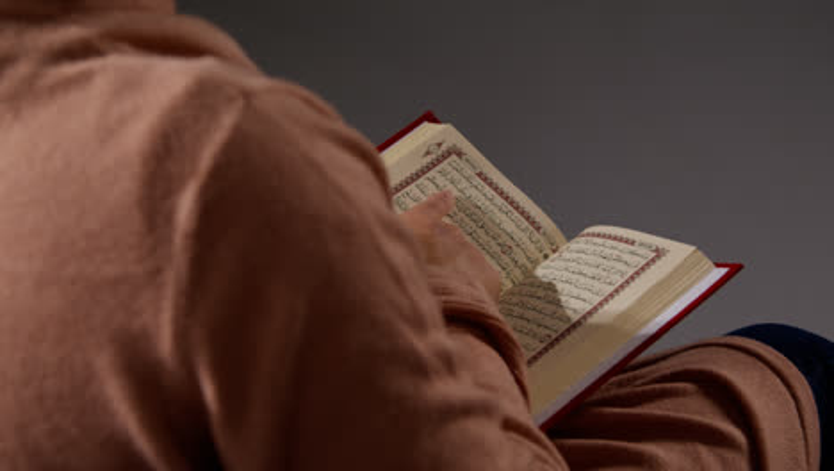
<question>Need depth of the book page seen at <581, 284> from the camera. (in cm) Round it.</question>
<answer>111</answer>
